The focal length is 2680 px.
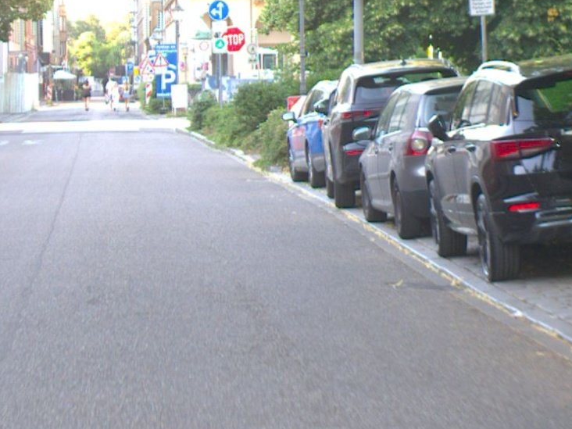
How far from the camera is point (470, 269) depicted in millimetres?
21558

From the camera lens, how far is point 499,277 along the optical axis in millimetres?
20605

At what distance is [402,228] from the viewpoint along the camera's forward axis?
2686 cm

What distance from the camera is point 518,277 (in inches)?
798

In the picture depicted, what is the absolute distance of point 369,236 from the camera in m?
25.7

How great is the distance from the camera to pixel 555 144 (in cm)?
1964

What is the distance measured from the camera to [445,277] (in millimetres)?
20919

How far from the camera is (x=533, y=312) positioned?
59.0ft

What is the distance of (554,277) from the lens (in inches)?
793
